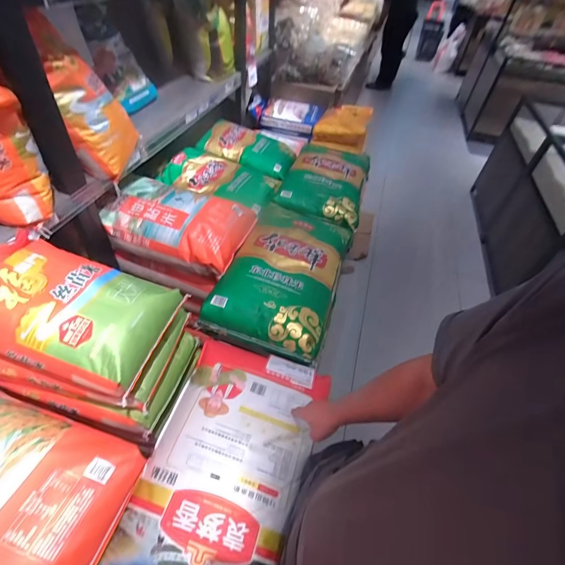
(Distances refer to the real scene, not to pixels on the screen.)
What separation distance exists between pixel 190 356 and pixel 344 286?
4.644 feet

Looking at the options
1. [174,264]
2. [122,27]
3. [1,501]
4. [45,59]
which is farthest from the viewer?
[122,27]

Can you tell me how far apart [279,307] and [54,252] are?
593 millimetres

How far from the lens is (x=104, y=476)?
2.177 feet

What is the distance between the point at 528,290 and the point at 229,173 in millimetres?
1482

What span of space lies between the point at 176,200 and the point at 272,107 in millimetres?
1409

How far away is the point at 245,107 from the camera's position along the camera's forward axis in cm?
196.9

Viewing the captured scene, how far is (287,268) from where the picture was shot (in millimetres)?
1085

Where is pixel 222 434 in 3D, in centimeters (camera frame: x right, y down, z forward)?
(-13.6, 34.3, 74.6)

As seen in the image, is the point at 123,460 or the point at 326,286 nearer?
the point at 123,460

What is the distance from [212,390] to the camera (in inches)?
32.10

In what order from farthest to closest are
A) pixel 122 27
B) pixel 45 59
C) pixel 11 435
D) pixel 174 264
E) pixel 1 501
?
pixel 122 27
pixel 174 264
pixel 45 59
pixel 11 435
pixel 1 501

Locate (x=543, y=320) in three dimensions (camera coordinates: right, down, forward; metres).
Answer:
(0.198, 0.029, 0.250)

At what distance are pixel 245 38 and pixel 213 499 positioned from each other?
208.9 centimetres

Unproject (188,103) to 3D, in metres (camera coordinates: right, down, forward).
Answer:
(-0.431, -0.824, 1.517)

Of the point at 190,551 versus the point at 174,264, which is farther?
the point at 174,264

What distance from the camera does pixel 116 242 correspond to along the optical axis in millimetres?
1109

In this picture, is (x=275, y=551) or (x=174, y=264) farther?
(x=174, y=264)

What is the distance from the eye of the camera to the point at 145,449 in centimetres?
87.3

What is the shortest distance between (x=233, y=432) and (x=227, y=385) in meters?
0.113

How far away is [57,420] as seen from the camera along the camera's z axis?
71.8 cm

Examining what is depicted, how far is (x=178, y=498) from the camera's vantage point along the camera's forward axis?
66.2cm

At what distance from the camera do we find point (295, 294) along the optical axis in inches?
40.42
